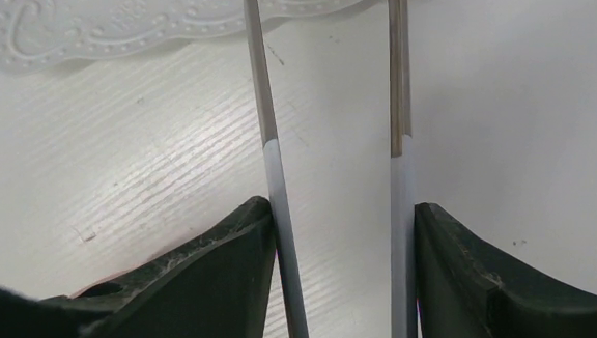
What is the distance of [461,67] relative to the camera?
250 mm

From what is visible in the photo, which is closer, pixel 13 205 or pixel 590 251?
pixel 590 251

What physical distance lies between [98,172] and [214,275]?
0.211 m

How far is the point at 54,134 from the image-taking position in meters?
0.272

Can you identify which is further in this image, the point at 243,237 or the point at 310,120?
the point at 310,120

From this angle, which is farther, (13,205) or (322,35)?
(13,205)

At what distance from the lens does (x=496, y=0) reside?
24.4cm

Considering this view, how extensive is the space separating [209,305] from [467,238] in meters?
0.059

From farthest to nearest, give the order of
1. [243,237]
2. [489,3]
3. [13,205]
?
[13,205]
[489,3]
[243,237]

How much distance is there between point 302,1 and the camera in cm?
23.9

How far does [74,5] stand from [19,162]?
0.312ft

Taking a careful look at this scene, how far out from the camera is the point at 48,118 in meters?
0.272

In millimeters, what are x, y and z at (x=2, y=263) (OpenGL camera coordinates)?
(-170, -55, -282)

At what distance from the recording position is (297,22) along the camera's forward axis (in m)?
0.255

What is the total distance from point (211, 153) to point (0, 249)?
0.443ft

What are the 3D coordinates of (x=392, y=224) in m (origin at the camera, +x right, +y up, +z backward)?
(0.052, -0.030, -0.243)

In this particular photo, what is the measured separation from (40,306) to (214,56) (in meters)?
0.231

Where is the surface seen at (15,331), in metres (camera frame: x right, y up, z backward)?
(-0.024, -0.014, -0.042)

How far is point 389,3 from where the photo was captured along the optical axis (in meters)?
0.249

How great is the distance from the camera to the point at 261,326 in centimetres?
12.9

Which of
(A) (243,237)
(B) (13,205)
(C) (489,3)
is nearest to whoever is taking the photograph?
(A) (243,237)

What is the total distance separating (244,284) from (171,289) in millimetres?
32

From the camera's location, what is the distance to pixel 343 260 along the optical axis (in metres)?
0.267
